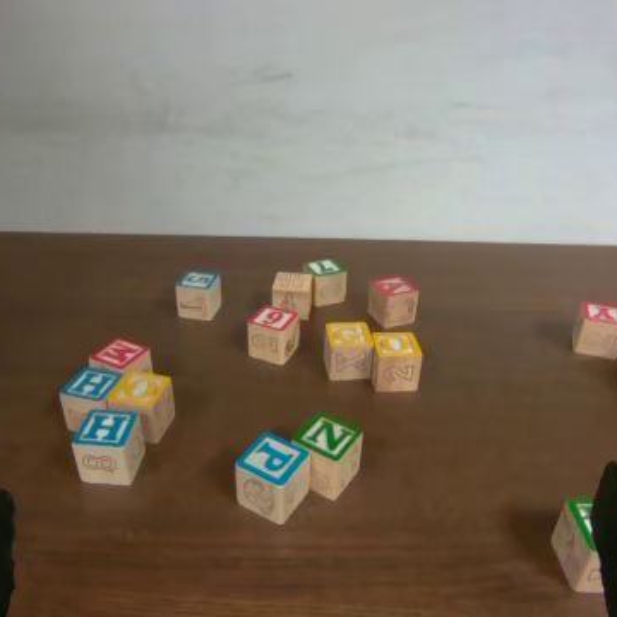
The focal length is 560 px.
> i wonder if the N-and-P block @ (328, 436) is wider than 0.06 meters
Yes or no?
no
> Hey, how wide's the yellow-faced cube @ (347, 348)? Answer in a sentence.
That'd be about 0.033 meters.
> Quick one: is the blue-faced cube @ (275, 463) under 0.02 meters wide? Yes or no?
no
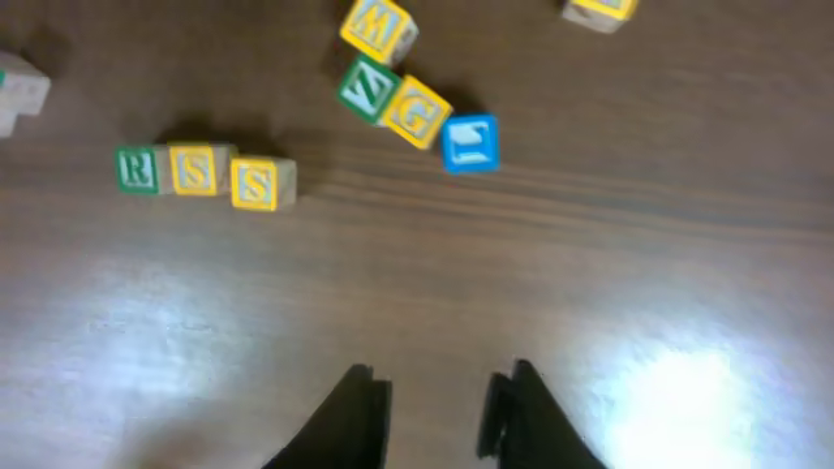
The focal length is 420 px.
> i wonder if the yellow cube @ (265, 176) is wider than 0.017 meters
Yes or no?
yes
